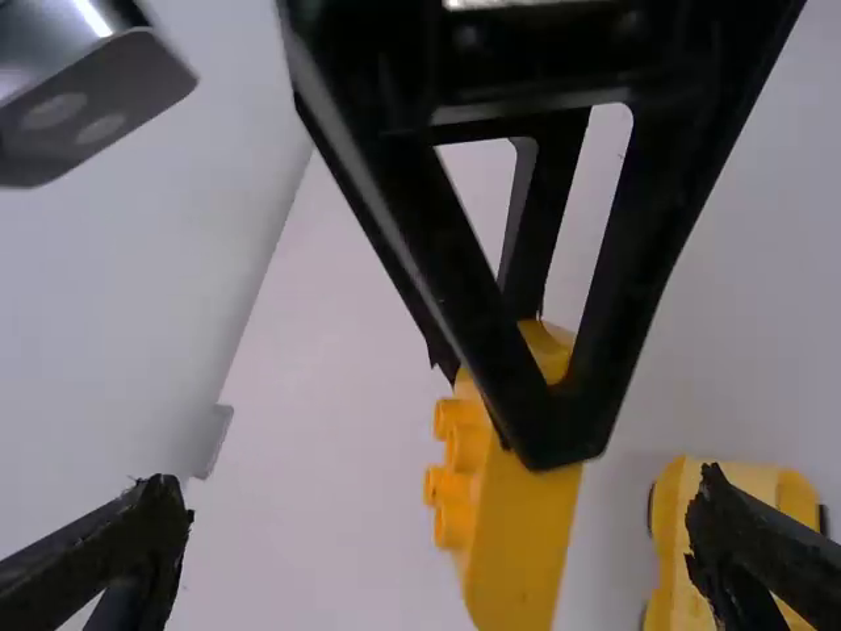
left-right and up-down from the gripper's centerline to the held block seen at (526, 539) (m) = 0.017 to the right, then 0.007 down
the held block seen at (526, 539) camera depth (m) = 0.096
